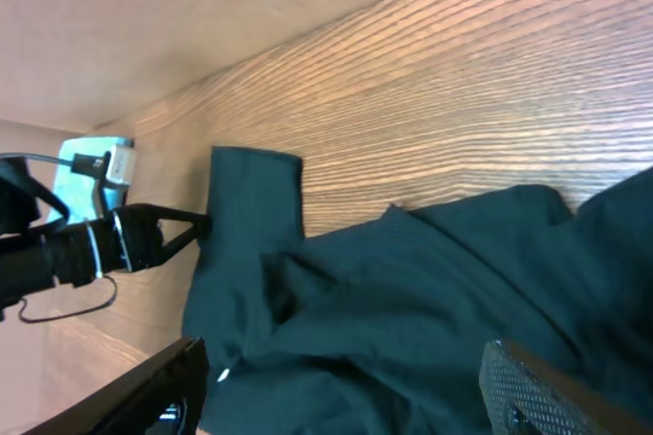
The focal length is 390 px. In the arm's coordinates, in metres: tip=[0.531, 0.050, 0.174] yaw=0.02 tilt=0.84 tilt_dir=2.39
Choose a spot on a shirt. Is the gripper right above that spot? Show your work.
Shirt: pixel (445, 301)
Where the gripper would land: (530, 303)
Gap right in the image ~ -0.055 m
Gap up in the image ~ -0.002 m
Image right, in the arm's axes = (cos(yaw), sin(yaw)) = (cos(0.02), sin(0.02)) = (1.000, 0.020)
Image up, in the arm's axes = (-sin(yaw), cos(yaw)) = (-0.020, 1.000)
Move = gap right * image right + gap up * image up = -0.055 * (1.000, 0.020) + (-0.002) * (-0.020, 1.000) = (-0.055, -0.003) m
New position = tip + move = (0.531, 0.050) + (-0.055, -0.003) = (0.476, 0.047) m
Length of the move = sqrt((-0.055)**2 + (-0.003)**2) = 0.055 m
Lined up (within 0.02 m)? 0.055 >= 0.02, so no
